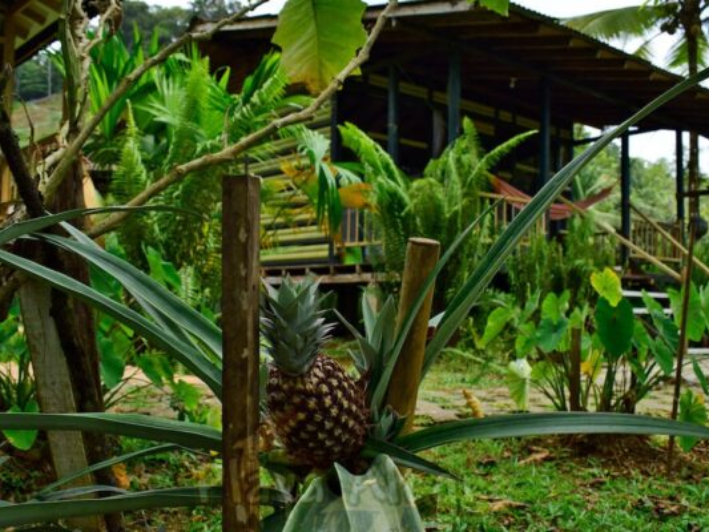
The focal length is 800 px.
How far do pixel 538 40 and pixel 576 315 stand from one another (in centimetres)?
710

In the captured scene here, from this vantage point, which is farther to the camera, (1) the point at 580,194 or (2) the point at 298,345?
(1) the point at 580,194

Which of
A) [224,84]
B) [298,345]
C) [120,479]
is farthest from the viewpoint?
[224,84]

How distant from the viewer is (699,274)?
1102cm

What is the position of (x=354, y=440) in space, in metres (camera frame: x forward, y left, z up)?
(0.88, 0.00, -0.19)

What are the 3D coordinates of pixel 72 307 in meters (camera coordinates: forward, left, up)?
(1.39, 0.49, -0.07)

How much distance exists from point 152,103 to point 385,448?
6.50m

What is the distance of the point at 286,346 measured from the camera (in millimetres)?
813

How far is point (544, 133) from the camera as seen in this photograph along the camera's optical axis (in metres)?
10.7

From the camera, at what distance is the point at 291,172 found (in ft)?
24.4

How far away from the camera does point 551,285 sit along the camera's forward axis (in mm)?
8444

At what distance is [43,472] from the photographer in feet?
7.97

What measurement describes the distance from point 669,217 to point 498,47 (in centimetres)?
3523

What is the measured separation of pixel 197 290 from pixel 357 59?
3.63 meters

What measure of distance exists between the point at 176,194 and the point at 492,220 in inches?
152

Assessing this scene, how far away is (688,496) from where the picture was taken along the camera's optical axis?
2.72 m

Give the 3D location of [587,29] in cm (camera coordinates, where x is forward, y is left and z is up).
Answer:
(1714, -500, 508)

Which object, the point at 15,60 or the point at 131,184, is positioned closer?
the point at 131,184

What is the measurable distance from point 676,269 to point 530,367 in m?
9.51

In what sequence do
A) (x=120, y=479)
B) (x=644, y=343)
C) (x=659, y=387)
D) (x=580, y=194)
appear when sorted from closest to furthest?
(x=120, y=479) → (x=644, y=343) → (x=659, y=387) → (x=580, y=194)

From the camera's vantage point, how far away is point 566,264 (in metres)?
8.56

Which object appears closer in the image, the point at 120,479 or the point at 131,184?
the point at 120,479

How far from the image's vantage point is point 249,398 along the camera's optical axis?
765mm
